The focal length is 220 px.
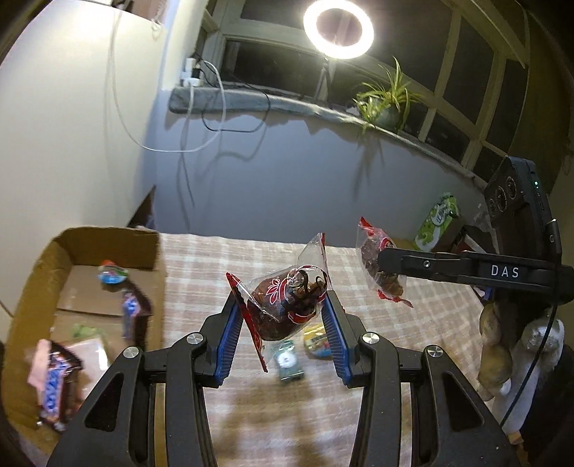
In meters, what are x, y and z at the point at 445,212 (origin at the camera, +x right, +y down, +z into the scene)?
(0.692, -0.098, 0.790)

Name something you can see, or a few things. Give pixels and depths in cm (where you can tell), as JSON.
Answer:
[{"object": "open cardboard box", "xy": [31, 288]}, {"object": "red-trimmed clear snack packet", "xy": [287, 306]}, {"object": "bench", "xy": [413, 317], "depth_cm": 29.7}, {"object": "yellow wrapper", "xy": [316, 342], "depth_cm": 22.1}, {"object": "green wrapper", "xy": [289, 364], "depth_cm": 20.5}]

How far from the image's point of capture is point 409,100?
1.947 ft

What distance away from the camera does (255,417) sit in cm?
15.2

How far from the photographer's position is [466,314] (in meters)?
0.322

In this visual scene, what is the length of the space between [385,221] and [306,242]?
36.0 centimetres

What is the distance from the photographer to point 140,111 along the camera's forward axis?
410 millimetres

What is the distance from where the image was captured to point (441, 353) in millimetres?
61

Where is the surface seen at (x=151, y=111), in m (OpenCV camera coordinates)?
(-0.382, -0.351, 0.477)

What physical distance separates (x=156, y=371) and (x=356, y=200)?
83.5 centimetres

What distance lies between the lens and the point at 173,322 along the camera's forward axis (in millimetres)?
210

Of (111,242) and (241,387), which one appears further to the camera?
(111,242)

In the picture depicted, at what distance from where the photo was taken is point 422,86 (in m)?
1.152

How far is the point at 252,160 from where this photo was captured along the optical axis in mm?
669

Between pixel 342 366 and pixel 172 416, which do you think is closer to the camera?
pixel 172 416

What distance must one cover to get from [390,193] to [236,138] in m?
0.609

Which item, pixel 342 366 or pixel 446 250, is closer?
pixel 342 366

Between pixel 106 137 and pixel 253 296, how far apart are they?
0.454 m
